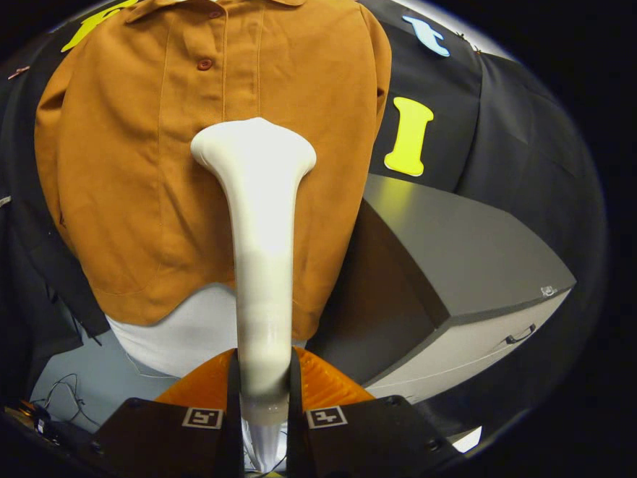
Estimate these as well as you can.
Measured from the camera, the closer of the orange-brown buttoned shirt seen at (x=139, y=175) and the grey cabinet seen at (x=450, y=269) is the grey cabinet.
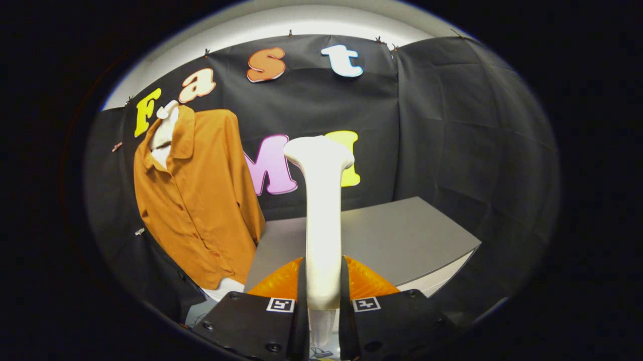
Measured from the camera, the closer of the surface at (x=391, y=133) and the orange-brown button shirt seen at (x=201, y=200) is the orange-brown button shirt seen at (x=201, y=200).
